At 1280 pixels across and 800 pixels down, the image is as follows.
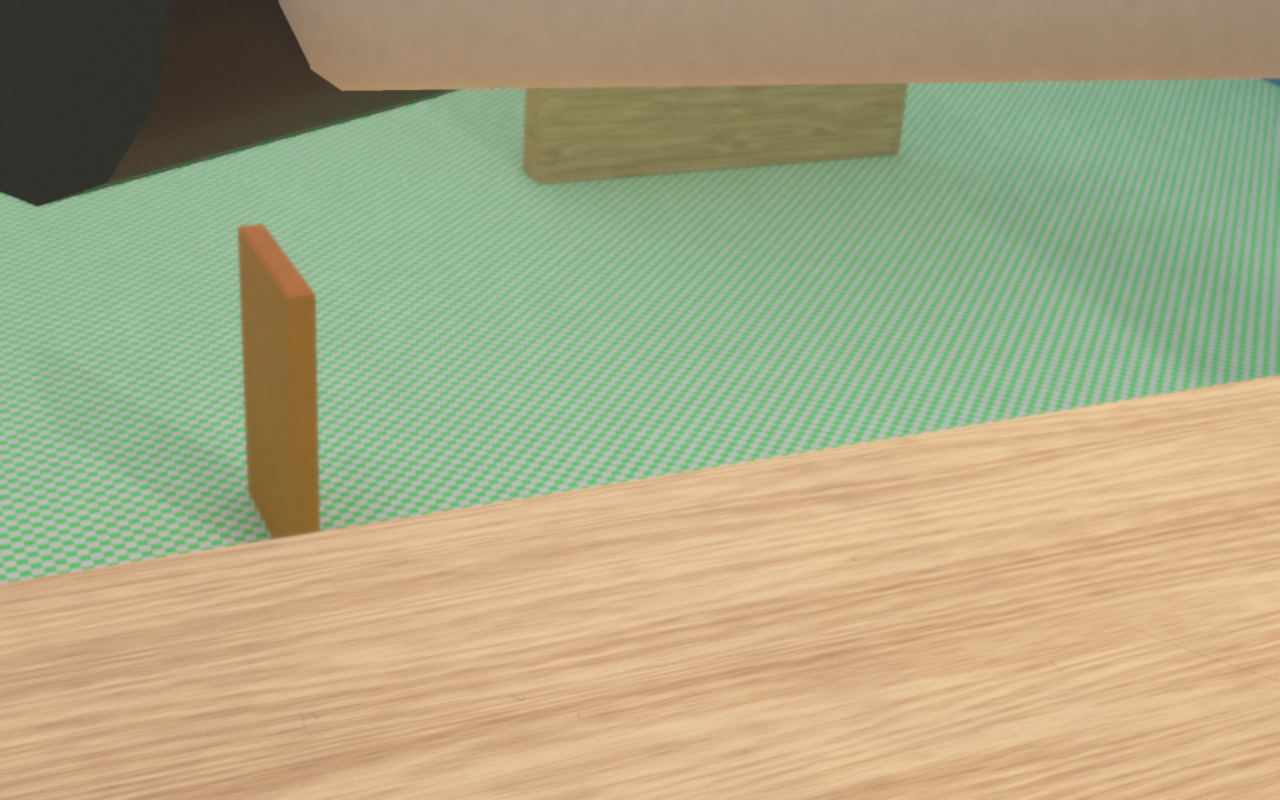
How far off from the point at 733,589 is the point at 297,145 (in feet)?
9.935

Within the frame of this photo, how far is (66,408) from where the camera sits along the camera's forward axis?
7.569 ft

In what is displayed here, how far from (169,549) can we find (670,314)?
1.009 metres

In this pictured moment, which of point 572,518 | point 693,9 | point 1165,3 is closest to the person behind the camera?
point 1165,3

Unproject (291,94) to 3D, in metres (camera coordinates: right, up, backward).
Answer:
(-0.056, 0.049, -0.272)

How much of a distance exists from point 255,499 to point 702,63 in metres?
1.921

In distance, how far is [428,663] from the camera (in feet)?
1.596

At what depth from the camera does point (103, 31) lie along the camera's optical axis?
0.247 m

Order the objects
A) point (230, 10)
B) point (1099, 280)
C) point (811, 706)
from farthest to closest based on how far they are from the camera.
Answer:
point (1099, 280) → point (811, 706) → point (230, 10)

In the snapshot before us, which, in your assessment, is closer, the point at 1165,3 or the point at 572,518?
the point at 1165,3

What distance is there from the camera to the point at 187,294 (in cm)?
269.1

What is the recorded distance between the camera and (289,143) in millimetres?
3429

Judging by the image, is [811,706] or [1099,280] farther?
[1099,280]

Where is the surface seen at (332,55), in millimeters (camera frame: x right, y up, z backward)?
(-47, 53, -263)

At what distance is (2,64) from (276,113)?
42 millimetres

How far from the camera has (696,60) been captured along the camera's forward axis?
0.770 ft

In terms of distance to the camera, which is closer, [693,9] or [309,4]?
[693,9]

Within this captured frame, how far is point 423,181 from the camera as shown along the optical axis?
3.268m

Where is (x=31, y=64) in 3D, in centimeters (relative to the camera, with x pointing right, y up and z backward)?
(-9.2, 5.1, -25.9)

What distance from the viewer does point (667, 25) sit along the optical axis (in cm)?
22.9

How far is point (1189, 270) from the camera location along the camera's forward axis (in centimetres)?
309.3

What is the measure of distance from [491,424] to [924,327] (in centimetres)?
80.0

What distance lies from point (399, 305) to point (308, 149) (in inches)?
32.52
